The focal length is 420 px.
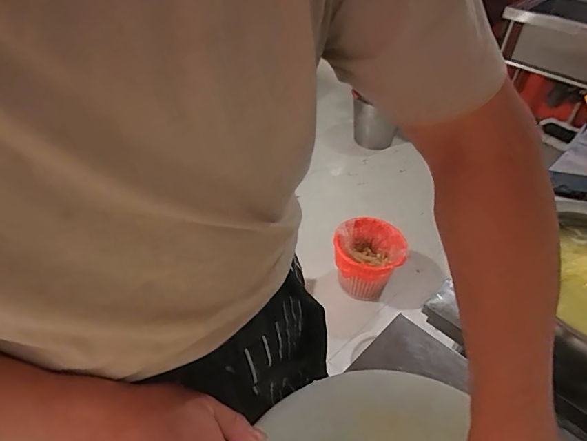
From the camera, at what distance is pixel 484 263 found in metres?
0.304

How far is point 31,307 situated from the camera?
259mm

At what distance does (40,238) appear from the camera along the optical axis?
24.5 cm

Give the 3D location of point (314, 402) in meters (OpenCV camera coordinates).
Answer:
(0.024, 0.211, 0.483)

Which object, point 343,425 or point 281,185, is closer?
point 281,185

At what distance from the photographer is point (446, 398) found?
1.528 ft

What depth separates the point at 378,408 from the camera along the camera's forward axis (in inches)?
18.63

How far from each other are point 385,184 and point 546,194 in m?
1.876

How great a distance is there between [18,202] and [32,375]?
15.1cm

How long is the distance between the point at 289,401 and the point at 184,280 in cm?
25.1

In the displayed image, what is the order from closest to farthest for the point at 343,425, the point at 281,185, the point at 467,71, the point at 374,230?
the point at 467,71, the point at 281,185, the point at 343,425, the point at 374,230

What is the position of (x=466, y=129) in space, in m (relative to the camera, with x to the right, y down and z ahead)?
(0.130, -0.068, 0.315)

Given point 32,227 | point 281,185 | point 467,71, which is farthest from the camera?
point 281,185

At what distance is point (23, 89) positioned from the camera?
0.653ft

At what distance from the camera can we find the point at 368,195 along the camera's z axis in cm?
213.7

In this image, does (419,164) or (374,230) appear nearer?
(374,230)

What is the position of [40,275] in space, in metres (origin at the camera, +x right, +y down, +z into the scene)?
(-0.154, 0.033, 0.253)

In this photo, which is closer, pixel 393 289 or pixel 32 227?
pixel 32 227

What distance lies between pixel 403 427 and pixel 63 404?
1.110ft

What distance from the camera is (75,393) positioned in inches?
12.31

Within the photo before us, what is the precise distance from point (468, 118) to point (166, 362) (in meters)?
0.302

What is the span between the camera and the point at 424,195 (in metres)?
2.043
